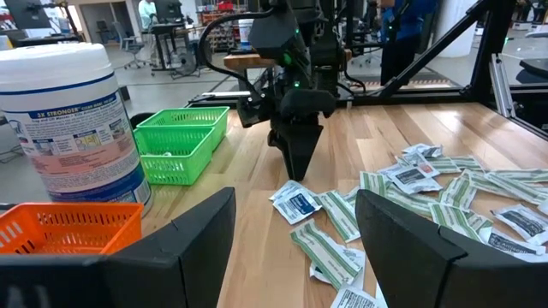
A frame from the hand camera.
Tell me the distance from the viewpoint to the spot at pixel column 247, row 129. Use centimeters. Round it. Answer in JSON.
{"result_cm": 63}

Tell me the distance from the viewpoint to the spot at pixel column 473, row 222. Use centimeters. Round it. Answer in JSON.
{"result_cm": 32}

Tell me the distance from the viewpoint to the spot at pixel column 422, row 267. Use centimeters. Round it. Answer in JSON.
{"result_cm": 7}

Tell me the distance from the viewpoint to the spot at pixel column 174, row 95. Use centimeters. Round it. Answer in JSON.
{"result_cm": 376}

Tell me the distance from the viewpoint to the spot at pixel column 456, row 26. Use centimeters. Round it. Answer in JSON.
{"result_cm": 63}

Tell me the distance from the viewpoint to the spot at pixel column 314, row 168. Use centimeters. Round it. Answer in JSON.
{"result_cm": 46}

What distance separates the spot at pixel column 271, row 259 from the camera (centimeters)? Round it. Answer in JSON.
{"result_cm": 29}

